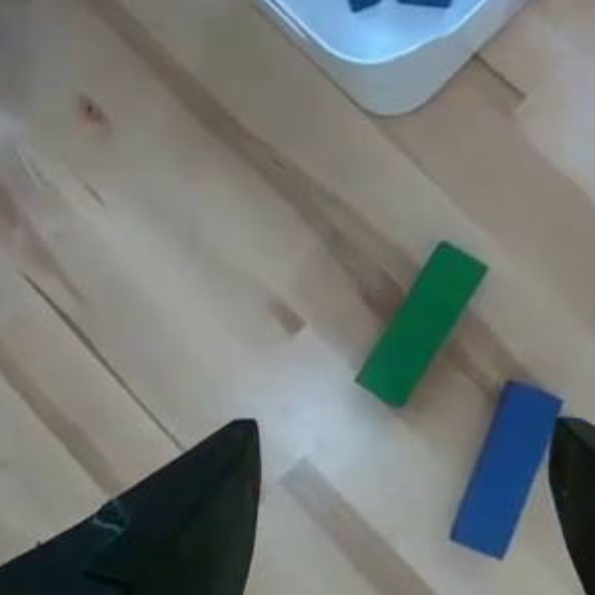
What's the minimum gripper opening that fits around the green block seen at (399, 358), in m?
0.024 m
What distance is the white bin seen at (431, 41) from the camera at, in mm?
231 mm
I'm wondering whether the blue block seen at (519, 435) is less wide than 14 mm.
no
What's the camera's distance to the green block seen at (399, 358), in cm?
28.9 cm
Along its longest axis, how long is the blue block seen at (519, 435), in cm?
7.4 cm
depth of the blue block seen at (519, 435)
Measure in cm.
28.1 cm
